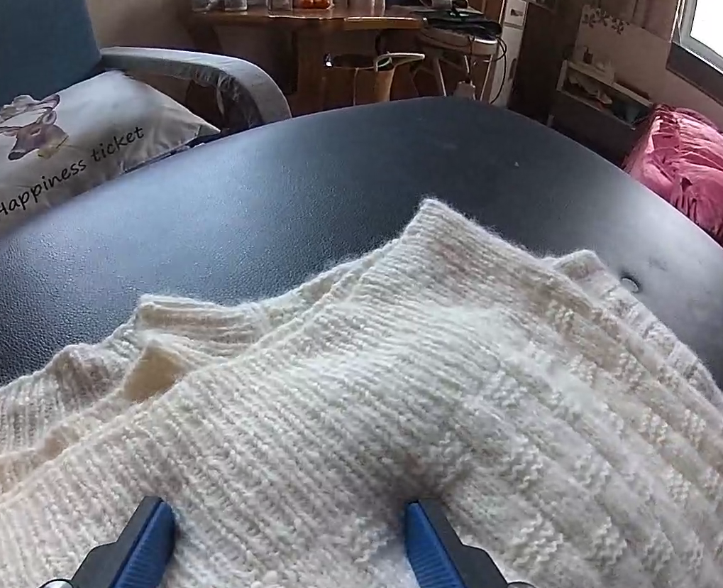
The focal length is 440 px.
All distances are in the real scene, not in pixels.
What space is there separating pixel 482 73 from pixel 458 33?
1.264 ft

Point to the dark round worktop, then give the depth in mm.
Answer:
(169,218), 256 mm

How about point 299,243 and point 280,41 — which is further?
point 280,41

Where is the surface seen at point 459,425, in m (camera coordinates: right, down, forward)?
(0.030, 0.038, 0.124)

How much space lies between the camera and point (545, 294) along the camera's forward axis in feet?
0.603

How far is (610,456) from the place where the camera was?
4.86 inches

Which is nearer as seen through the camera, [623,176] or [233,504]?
[233,504]

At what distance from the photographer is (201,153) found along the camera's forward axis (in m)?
0.328

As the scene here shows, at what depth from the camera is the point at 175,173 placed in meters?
0.301

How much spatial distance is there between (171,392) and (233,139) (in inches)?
11.02

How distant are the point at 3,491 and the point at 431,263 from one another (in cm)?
19.3

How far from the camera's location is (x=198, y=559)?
89 millimetres

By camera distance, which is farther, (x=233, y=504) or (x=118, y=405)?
(x=118, y=405)

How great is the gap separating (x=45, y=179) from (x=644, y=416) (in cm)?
73.1

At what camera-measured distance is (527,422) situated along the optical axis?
0.129 m

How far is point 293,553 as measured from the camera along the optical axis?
93 mm

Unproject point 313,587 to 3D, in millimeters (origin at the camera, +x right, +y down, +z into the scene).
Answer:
(-9, 70, 88)

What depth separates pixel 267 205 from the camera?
0.272 meters

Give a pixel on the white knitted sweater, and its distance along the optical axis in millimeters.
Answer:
(366, 432), 118 millimeters
